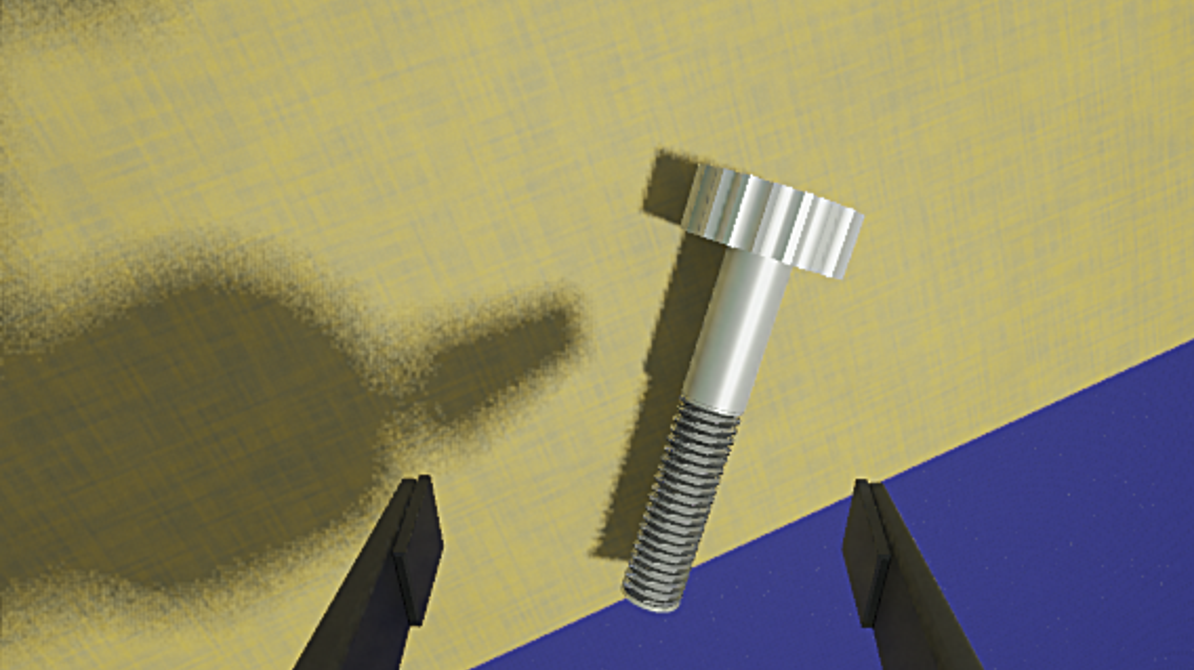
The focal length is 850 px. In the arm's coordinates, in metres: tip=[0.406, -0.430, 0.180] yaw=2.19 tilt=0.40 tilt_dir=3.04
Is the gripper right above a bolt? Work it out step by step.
Bolt: pixel (728, 356)
Where the gripper would land: (547, 360)
Offset right in the image ≈ 0.045 m
Offset up in the image ≈ 0.007 m
Image right, in the arm's axes = (cos(yaw), sin(yaw)) = (cos(2.19), sin(2.19)) = (-0.580, 0.814)
Image up, in the arm's axes = (-sin(yaw), cos(yaw)) = (-0.814, -0.580)
Move = offset right × image right + offset up × image up = 0.045 × (-0.580, 0.814) + 0.007 × (-0.814, -0.580) = (-0.032, 0.033) m
Goal = tip + move = (0.406, -0.430) + (-0.032, 0.033) = (0.374, -0.397) m
Distance to move = √((-0.032)² + 0.033²) = 0.046 m
Lined up (within 0.02 m)? 0.046 ≥ 0.02, so no
